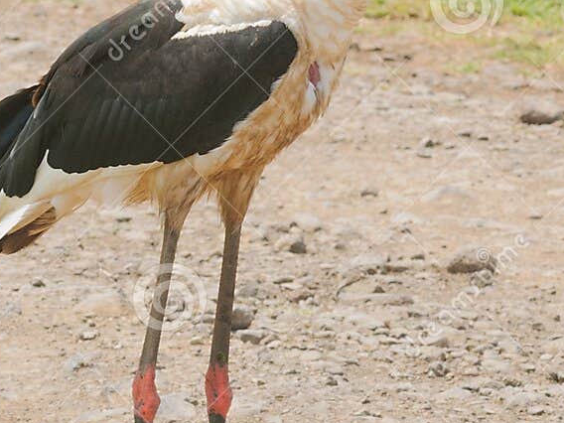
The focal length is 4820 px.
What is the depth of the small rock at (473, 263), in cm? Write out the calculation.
Opposite edges: (444, 266), (497, 265)
Real size ≈ 13.3 cm
Size in pixels = √((497 − 444)² + (266 − 265)²) = 53 px
Depth = focal length × real size ÷ size in pixels = 4820 × 13.3 ÷ 53 = 1209.5 cm
